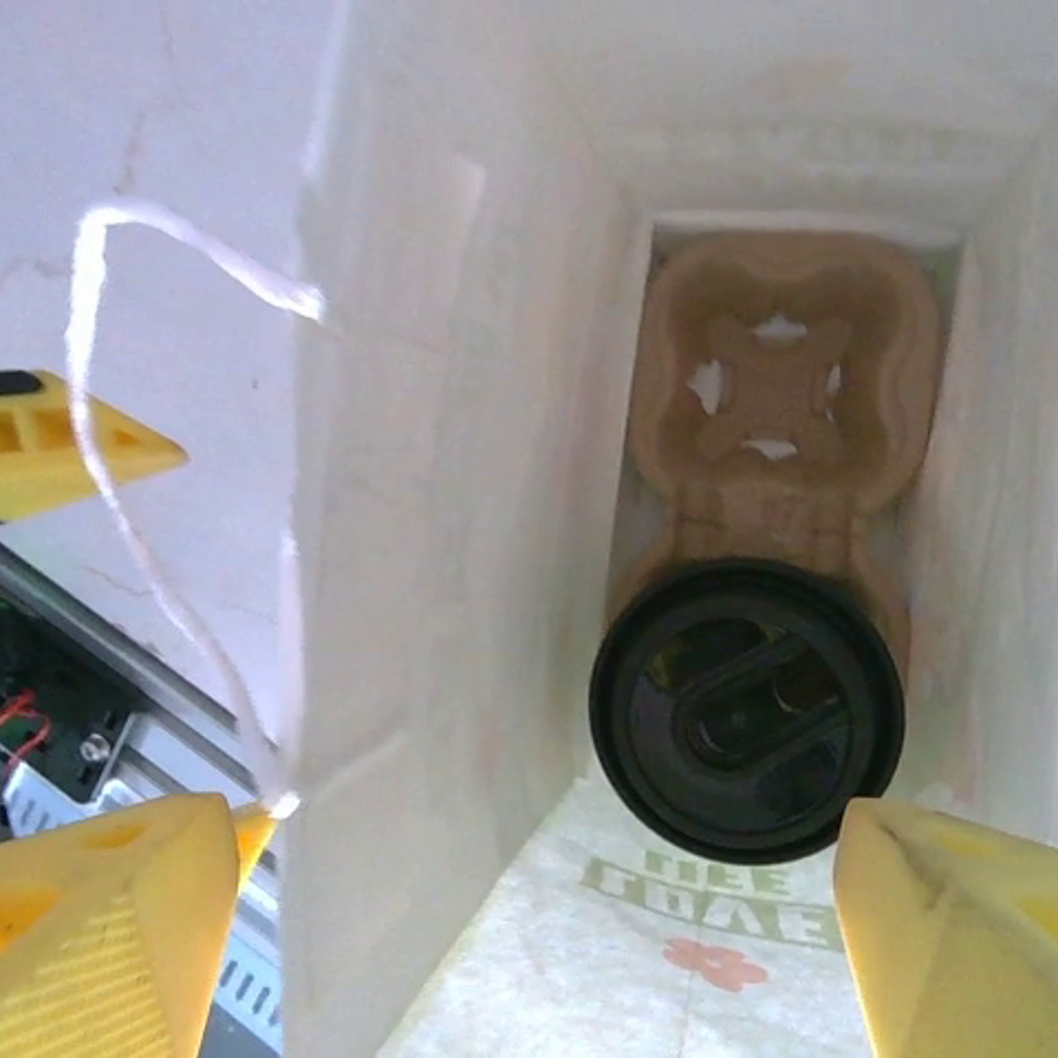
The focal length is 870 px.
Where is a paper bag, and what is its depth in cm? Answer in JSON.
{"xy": [419, 552], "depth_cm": 16.8}
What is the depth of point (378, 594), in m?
0.152
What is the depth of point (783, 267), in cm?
31.1
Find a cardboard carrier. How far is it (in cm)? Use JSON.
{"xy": [884, 333], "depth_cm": 30.9}
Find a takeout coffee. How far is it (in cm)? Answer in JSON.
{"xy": [750, 704], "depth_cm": 23.9}
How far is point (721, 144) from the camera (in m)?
0.235
